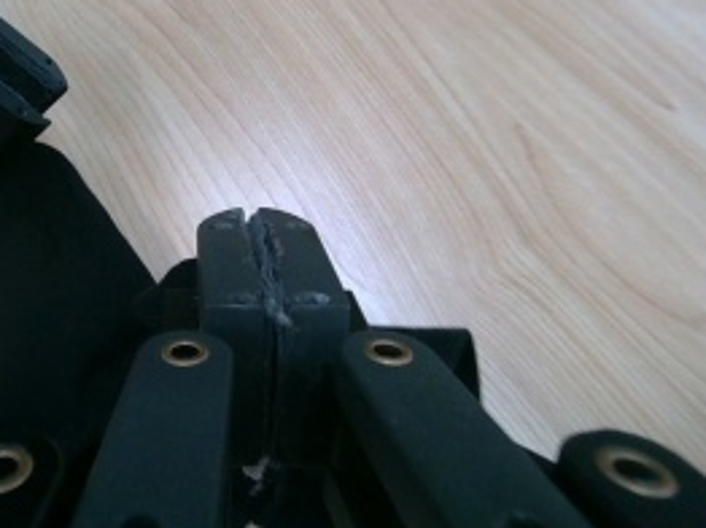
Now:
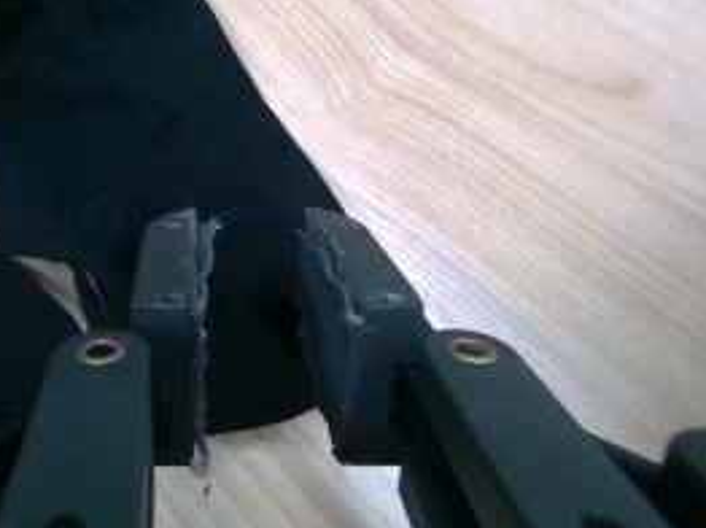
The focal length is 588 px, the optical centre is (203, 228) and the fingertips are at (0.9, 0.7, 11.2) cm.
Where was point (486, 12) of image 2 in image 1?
[595, 226]
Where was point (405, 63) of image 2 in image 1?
[523, 254]
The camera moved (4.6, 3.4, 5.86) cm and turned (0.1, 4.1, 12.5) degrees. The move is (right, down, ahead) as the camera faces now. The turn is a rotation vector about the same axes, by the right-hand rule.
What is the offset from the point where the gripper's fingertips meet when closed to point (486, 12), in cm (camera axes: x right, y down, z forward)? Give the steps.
Same point in image 1: (595, 226)
Lens distortion: small
With the camera's turn undone = (595, 226) rotated by (-0.1, -4.1, -12.5) degrees = (528, 150)
Disparity in y = 150 − 12 = 138 px
Pixels from centre = 150 − 228 = -78 px
Depth = (focal length × move down − pixels from centre × move ahead) ÷ disparity = (588 × 3.4 − (-78) × 5.86) ÷ 138 = (1999.2 − (-457.08)) ÷ 138 = 2456.28 ÷ 138 = 17.8 cm
Right of the camera = (x − centre x) × depth ÷ focal length = (486 − 203) × 17.8 ÷ 588 = 8.6 cm
Down from the camera = (y − centre y) × depth ÷ focal length = (12 − 228) × 17.8 ÷ 588 = -6.5 cm
Offset = (right, down, depth) − fingertips = (8.6, -6.5, 17.8) − (0.9, 0.7, 11.2) = (7.7, -7.2, 6.6) cm
Between the fingers? no
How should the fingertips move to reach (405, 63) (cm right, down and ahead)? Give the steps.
Same point in image 1: (523, 254)
Lens distortion: small
With the camera's turn undone = (523, 254) rotated by (-0.1, -4.1, -12.5) degrees = (469, 191)
Disparity in y = 191 − 63 = 128 px
Pixels from centre = 191 − 228 = -37 px
Depth = (focal length × move down − pixels from centre × move ahead) ÷ disparity = (588 × 3.4 − (-37) × 5.86) ÷ 128 = (1999.2 − (-216.82)) ÷ 128 = 2216.02 ÷ 128 = 17.3 cm
Right of the camera = (x − centre x) × depth ÷ focal length = (405 − 203) × 17.3 ÷ 588 = 5.9 cm
Down from the camera = (y − centre y) × depth ÷ focal length = (63 − 228) × 17.3 ÷ 588 = -4.9 cm
Offset = (right, down, depth) − fingertips = (5.9, -4.9, 17.3) − (0.9, 0.7, 11.2) = (5.0, -5.6, 6.1) cm
Between the fingers? no
